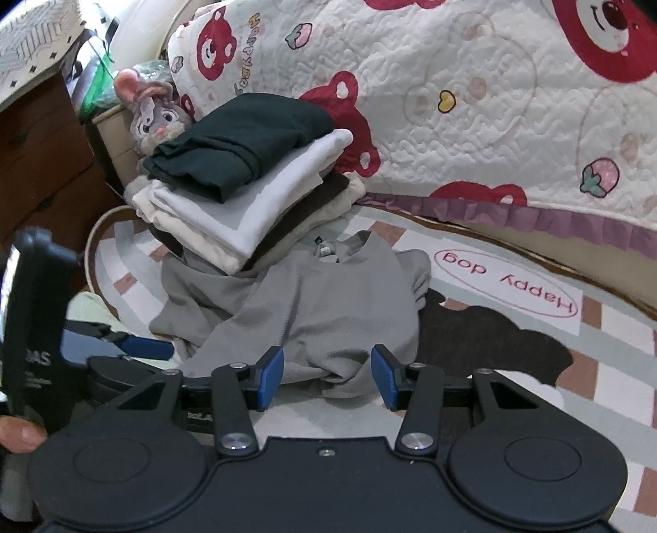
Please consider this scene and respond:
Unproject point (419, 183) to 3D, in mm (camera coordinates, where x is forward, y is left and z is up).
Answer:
(555, -185, 198)

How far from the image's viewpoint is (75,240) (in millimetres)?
580

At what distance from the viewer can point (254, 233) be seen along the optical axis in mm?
411

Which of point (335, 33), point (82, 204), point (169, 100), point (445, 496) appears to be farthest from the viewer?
point (169, 100)

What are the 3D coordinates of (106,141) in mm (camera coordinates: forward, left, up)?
(722, 713, 466)

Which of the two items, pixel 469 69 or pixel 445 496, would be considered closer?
pixel 445 496

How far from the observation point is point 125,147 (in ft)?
2.575

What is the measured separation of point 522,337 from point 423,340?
0.154 m

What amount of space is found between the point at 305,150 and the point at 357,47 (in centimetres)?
24.5

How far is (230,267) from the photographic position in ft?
1.411

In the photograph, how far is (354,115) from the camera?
1.777 feet

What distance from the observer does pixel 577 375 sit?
12.08 inches

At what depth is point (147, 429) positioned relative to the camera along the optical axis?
0.055 meters

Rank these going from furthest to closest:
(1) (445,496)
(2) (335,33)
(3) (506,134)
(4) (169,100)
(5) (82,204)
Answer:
(4) (169,100) → (5) (82,204) → (2) (335,33) → (3) (506,134) → (1) (445,496)

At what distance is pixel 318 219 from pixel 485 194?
33.2 centimetres

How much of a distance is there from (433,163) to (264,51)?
0.489 metres

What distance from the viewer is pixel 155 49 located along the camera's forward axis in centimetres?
86.2

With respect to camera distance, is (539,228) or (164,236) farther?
(164,236)

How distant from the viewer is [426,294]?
46.2 cm

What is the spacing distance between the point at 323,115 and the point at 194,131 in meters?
0.234

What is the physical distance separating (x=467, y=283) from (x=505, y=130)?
0.264 meters

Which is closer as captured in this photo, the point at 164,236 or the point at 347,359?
the point at 347,359

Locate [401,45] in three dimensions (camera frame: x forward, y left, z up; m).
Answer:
(0.388, -0.130, 0.406)
